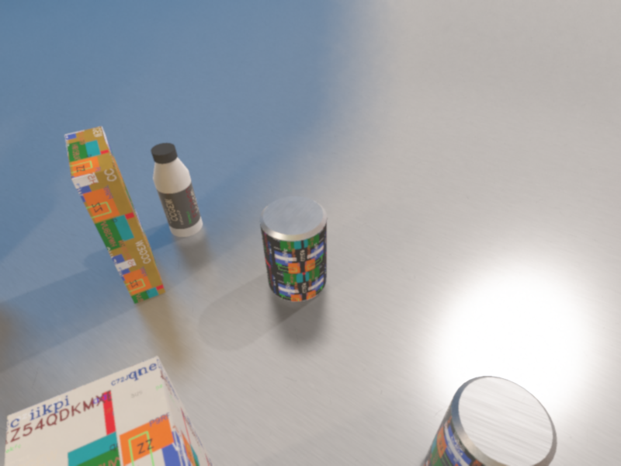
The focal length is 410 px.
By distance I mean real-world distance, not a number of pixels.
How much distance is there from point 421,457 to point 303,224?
0.246 m

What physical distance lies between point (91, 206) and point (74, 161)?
0.149 feet

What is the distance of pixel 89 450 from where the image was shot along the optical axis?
0.185m

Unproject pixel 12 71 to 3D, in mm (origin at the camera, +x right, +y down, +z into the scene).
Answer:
(-787, -428, 1079)

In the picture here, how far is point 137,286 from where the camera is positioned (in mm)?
485

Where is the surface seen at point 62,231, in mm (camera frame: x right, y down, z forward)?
(-366, -3, 602)

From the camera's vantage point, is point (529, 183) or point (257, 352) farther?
point (529, 183)

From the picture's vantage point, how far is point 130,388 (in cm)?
20.6

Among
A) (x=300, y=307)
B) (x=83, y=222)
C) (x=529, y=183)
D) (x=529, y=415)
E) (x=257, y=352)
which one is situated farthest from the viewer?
(x=529, y=183)

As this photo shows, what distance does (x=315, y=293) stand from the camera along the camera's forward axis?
0.493 m

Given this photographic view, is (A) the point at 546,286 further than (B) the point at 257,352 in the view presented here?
Yes

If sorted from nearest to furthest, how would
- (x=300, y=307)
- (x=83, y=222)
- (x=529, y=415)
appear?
(x=529, y=415), (x=300, y=307), (x=83, y=222)

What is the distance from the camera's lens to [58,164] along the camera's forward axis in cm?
73.7

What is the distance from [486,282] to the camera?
20.17 inches

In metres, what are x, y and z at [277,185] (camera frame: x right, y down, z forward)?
(-0.055, -0.079, 0.675)

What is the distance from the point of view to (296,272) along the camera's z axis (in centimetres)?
45.6

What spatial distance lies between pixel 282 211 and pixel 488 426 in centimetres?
28.0

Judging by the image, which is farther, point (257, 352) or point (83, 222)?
point (83, 222)

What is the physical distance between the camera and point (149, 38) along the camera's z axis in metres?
1.254

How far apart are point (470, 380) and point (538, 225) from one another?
38.4cm

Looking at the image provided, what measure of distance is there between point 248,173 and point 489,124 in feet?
1.600

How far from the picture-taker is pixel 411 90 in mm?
934

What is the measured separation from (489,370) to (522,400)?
0.511ft
